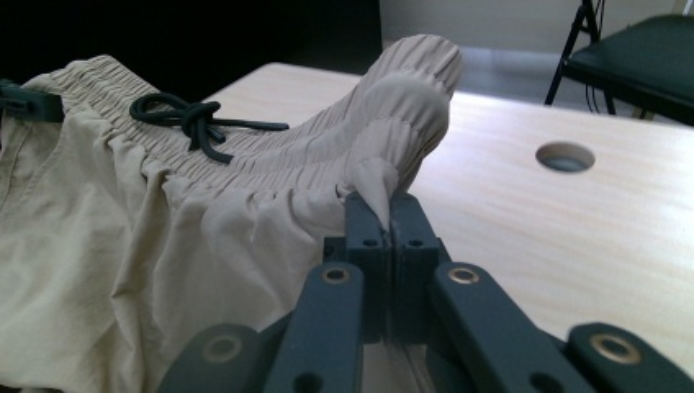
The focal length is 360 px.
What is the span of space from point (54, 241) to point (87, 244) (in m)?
0.036

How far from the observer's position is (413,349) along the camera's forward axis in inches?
3.40

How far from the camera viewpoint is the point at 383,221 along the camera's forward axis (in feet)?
0.311

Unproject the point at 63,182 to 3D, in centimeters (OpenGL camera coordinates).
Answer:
(-22.6, 1.1, -28.2)

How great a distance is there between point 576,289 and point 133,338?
0.954ft

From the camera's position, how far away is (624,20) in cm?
113.2

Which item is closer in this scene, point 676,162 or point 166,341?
point 166,341

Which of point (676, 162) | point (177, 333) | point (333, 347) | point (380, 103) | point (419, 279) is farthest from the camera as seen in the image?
point (676, 162)

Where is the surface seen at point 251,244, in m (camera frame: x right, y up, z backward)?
(-0.046, -0.023, -0.171)

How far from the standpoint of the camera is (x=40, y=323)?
0.229 m

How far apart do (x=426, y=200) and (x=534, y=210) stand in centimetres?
9.2

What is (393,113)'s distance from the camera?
0.129m

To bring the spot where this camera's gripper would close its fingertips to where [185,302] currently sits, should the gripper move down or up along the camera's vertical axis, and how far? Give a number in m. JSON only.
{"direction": "down", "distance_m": 0.053}

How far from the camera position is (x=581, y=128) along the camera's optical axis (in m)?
0.367

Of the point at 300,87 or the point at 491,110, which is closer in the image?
the point at 491,110

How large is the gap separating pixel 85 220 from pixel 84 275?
44mm

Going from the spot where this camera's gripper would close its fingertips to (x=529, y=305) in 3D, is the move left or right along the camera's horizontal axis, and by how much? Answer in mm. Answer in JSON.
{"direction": "right", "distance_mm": 116}

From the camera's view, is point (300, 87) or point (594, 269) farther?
point (300, 87)

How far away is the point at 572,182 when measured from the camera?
315 millimetres

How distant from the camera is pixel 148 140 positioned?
260mm

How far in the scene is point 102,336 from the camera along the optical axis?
0.756ft

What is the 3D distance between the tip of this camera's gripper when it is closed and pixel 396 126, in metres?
0.034

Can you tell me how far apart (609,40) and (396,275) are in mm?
1235

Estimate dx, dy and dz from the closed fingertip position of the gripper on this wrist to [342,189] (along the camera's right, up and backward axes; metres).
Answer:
(-0.010, 0.009, -0.023)

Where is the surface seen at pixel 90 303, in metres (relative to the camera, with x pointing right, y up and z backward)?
(-0.173, -0.073, -0.239)

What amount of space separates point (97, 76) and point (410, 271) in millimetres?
324

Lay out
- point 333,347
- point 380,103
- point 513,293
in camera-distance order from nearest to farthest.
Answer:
point 333,347
point 380,103
point 513,293
